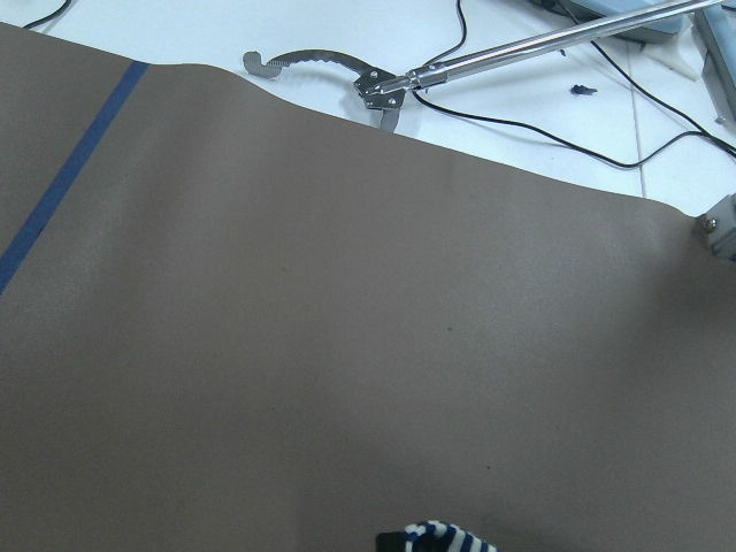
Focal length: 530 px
**depth from camera for point <56, 416>
Give it in m.**
Roughly 0.220 metres.

**Please report the distance between the lens and point <169, 268>. Give it in m.**
Roughly 0.263 metres.

**How far does the camera sit from point <337, 234>? Give it in m.**
Roughly 0.292 metres.

**What depth does the camera see point <349, 500> at? Give it in m.**
Roughly 0.225 metres.

**From point <24, 196>, how far is point <237, 28>? Give it in m.**
Roughly 0.328 metres.

**Out of point <237, 28> and point <24, 196>, which is closer in?**
Point <24, 196>.

**Camera-to-point <569, 461> range? Give it in m.**
Roughly 0.252 metres.

**What is the Euclidean distance between point <337, 234> and point <349, 500>? Give it in m.**
Roughly 0.136 metres.

